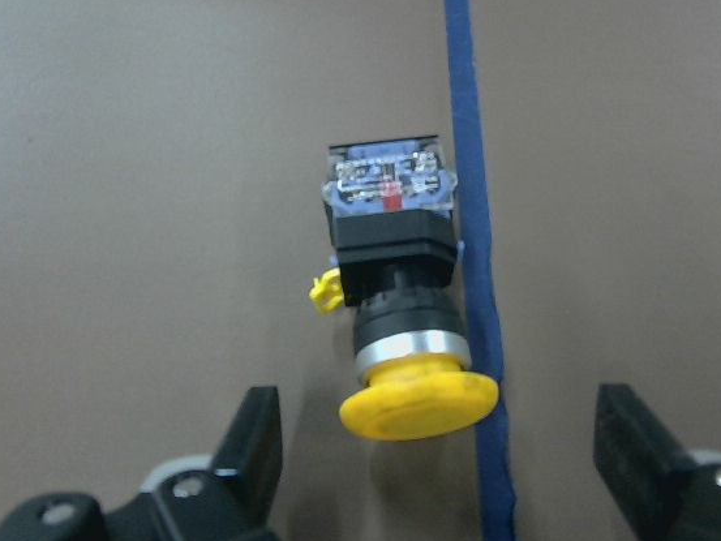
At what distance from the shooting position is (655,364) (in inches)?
6.68

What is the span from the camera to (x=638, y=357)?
0.560ft

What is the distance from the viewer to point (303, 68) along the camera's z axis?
0.734ft

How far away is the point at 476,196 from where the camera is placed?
0.20 metres

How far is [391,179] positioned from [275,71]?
8.4cm

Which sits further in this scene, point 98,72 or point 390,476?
point 98,72

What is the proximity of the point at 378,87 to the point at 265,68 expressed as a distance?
0.140 feet

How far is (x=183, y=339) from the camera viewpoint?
0.593 ft

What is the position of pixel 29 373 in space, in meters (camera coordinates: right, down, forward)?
(-0.094, 0.029, 0.179)

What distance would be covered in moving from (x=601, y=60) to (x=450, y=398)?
5.92 inches

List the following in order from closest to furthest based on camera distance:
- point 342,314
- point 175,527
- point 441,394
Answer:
point 175,527 < point 441,394 < point 342,314

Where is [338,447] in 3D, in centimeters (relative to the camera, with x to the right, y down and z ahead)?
(-0.6, 4.8, 16.5)

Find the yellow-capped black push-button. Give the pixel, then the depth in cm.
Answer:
(404,305), 15.0 cm

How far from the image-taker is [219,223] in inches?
7.76

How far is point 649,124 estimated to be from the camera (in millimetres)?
206

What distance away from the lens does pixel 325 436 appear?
0.547 feet

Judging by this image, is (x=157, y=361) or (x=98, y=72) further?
(x=98, y=72)
